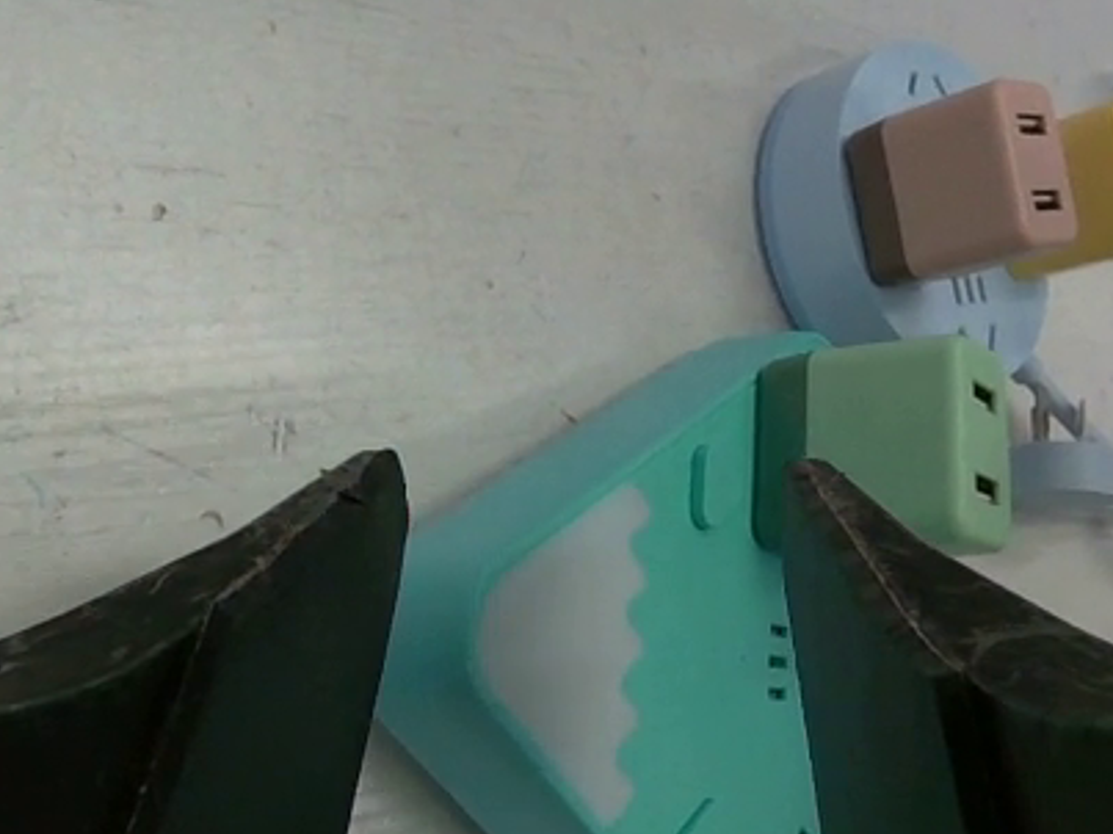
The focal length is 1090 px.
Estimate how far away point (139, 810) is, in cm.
7.2
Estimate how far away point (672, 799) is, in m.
0.192
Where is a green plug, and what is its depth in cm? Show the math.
Location: (904, 412)
Endpoints: (758, 444), (1009, 444)
Size in pixels = 1009 - 758 = 251 px
Actual size ≈ 4.9 cm
Depth = focal length * actual size / size in pixels = 1090 * 4.9 / 251 = 21.3 cm
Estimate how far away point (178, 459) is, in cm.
18.7
